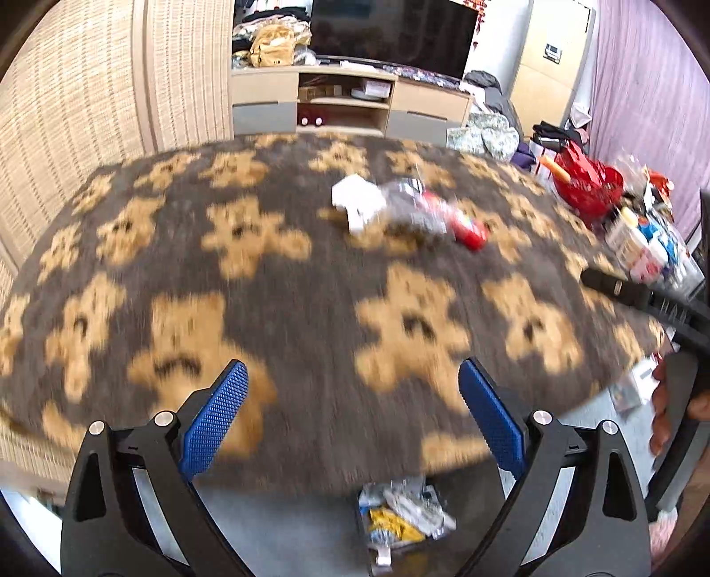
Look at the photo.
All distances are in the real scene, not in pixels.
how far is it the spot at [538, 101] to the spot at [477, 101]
~480 mm.
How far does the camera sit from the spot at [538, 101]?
~1240 mm.
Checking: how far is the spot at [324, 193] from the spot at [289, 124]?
~1278 mm.
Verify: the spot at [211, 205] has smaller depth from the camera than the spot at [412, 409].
No.
